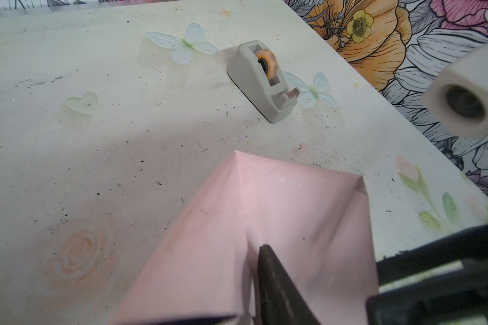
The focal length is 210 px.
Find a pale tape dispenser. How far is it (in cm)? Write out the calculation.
Location: (255, 73)
Endpoints: (237, 49), (291, 111)
Size in pixels = √((291 − 237)² + (111 − 49)²) = 82 px
Actual size ≈ 11.9 cm
Distance from the camera = focal length × actual size ÷ size in pixels = 210 × 11.9 ÷ 82 = 30.5 cm
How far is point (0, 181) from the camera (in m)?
0.195
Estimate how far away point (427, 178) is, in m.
0.358
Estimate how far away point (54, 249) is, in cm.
18.1
